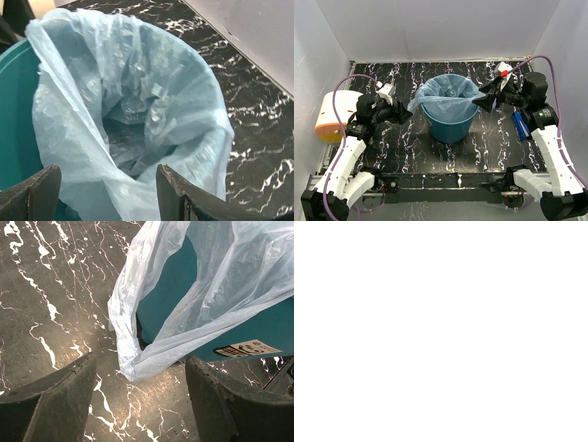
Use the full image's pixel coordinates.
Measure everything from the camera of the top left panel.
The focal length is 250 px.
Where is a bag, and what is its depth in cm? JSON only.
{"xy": [128, 109], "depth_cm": 36.0}
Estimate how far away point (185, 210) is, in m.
0.09
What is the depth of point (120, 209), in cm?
17.0
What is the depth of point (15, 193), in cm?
9.6
